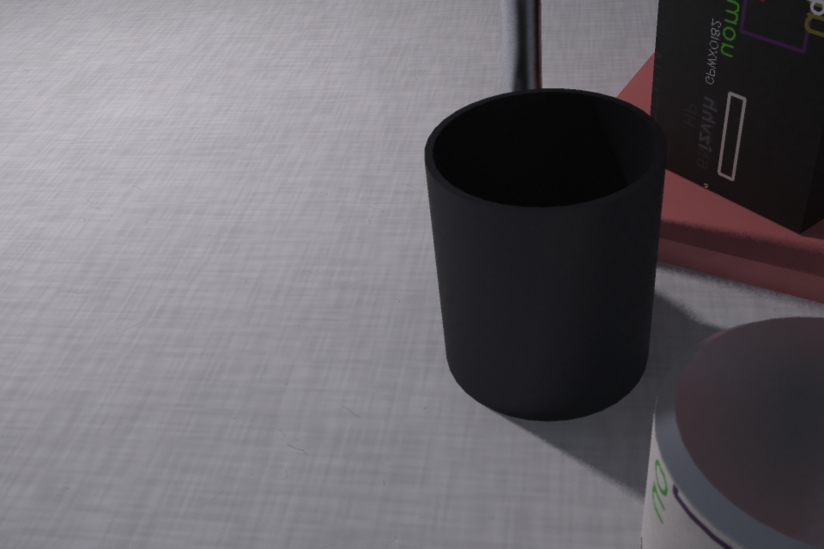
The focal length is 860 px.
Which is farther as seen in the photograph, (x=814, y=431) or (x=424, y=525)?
(x=424, y=525)

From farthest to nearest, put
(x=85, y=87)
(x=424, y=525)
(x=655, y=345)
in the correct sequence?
1. (x=85, y=87)
2. (x=655, y=345)
3. (x=424, y=525)

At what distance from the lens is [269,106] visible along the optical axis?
56.5 centimetres

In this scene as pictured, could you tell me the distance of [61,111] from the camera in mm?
592

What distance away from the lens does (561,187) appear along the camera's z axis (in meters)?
0.36

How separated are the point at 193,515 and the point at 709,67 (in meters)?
0.29

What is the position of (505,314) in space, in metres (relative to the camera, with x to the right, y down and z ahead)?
(0.033, 0.014, 0.303)

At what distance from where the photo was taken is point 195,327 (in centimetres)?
39.8

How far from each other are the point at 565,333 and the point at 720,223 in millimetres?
135

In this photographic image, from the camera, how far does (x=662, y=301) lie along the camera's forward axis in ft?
1.24

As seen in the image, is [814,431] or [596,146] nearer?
[814,431]

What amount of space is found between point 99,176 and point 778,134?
14.75 inches

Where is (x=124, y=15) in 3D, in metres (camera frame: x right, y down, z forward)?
(-0.242, -0.218, 0.724)

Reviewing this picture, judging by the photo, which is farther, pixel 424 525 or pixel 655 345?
pixel 655 345

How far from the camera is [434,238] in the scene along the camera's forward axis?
319mm

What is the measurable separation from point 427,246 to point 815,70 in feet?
0.62

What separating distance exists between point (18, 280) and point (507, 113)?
269mm

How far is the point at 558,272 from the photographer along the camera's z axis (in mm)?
286

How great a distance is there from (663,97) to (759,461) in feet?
0.90

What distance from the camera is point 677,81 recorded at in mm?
402

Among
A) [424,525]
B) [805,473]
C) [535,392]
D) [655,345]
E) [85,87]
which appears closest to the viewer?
[805,473]

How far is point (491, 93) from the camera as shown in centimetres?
54.7

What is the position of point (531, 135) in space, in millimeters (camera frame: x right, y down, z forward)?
(48, -56, 346)
